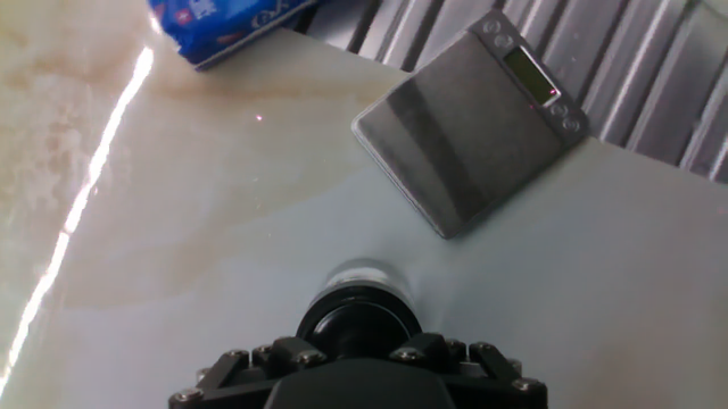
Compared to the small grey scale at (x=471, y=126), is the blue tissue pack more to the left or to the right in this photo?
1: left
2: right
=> 1
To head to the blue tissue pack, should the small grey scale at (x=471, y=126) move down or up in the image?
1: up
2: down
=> 1
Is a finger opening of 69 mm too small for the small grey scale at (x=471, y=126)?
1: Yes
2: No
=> 1
